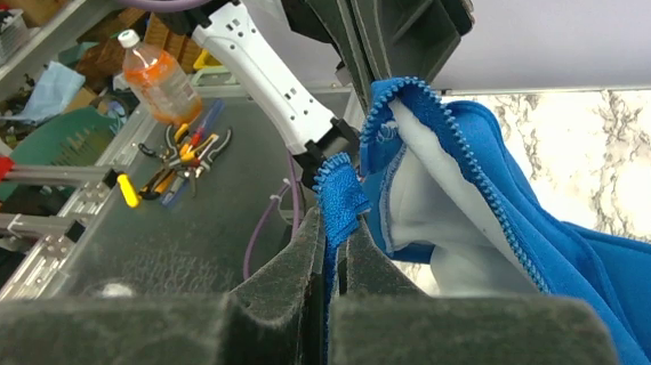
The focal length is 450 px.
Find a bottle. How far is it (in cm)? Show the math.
Position in the image: (155, 78)
Endpoints: (126, 31), (184, 122)
Apparent span = sqrt((184 - 126)^2 + (122 - 31)^2) = 108 px
Physical span ≈ 19.5 cm
Distance from the camera = focal length * physical span / apparent span = 450 * 19.5 / 108 = 81.2 cm
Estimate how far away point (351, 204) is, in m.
0.126
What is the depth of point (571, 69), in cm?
74.5
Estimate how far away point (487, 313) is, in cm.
3.2
